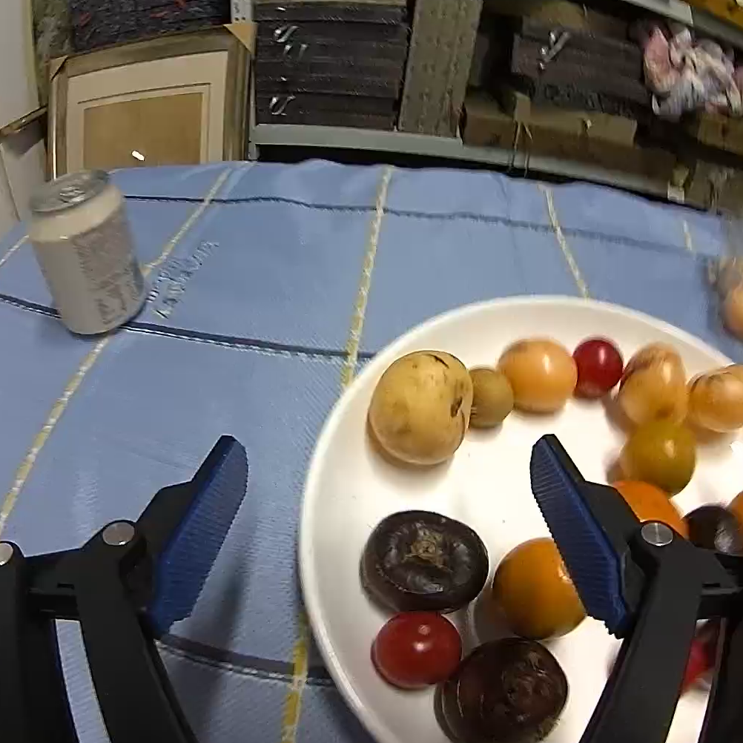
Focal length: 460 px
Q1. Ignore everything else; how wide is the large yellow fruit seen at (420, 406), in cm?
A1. 4.1 cm

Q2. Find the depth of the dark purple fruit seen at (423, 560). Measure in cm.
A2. 13.8 cm

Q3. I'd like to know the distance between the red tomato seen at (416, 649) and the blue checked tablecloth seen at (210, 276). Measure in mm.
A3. 264 mm

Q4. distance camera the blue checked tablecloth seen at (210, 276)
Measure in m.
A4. 0.299 m

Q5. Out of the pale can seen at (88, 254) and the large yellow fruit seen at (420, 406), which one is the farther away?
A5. the pale can

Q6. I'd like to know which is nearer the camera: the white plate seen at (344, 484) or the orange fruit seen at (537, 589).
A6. the orange fruit

